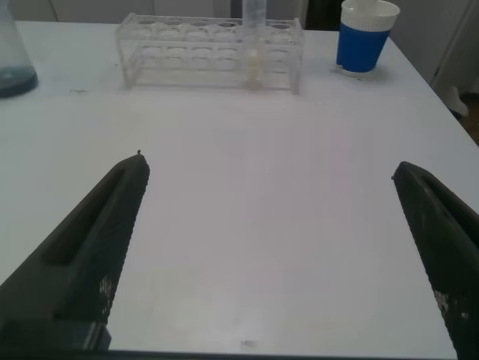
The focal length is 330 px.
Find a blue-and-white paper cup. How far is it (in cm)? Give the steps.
Pixel: (369, 15)
Edges: (339, 34), (386, 39)
Size in the image = √((386 − 339)² + (39 − 34)²) = 47 px
True size ≈ 6.4 cm
Distance from the camera = focal length × true size / size in the image = 330 × 6.4 / 47 = 44.9 cm
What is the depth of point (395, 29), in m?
1.404
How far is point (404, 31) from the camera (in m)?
1.397
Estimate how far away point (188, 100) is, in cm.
42.1
